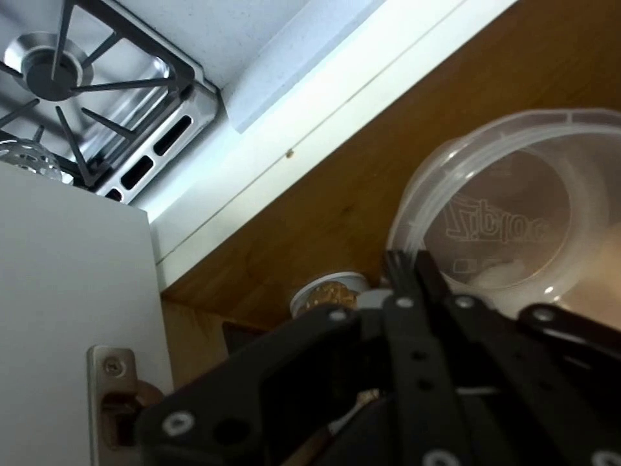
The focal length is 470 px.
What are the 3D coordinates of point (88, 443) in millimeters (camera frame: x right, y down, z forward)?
(-82, 78, 178)

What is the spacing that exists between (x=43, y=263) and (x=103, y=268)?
0.028 m

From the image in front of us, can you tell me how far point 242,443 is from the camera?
86 mm

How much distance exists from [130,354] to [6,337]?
5.0 cm

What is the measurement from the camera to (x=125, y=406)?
19.8cm

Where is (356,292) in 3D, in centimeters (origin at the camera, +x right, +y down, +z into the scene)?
(2.9, 3.8, 29.9)

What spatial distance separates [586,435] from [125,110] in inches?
33.05

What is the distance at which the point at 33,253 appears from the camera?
210 millimetres

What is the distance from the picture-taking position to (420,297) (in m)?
0.138

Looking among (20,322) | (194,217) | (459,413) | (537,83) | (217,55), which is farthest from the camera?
(217,55)

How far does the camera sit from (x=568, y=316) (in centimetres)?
11.9

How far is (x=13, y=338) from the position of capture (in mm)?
181

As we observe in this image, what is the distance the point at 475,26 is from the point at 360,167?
80 mm

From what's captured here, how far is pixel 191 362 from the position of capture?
0.253 metres

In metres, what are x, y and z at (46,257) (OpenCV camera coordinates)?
(-0.118, 0.011, 0.213)

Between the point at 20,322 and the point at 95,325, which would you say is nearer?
the point at 20,322

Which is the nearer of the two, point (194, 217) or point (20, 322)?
point (20, 322)

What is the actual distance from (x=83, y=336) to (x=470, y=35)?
0.206 meters

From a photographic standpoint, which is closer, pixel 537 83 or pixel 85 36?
pixel 537 83

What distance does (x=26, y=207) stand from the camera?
0.731 feet

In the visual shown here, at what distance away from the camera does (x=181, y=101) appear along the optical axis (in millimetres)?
769

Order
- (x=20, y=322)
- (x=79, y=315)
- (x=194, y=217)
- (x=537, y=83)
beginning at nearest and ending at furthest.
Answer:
(x=20, y=322), (x=79, y=315), (x=537, y=83), (x=194, y=217)

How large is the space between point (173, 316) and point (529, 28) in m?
0.224
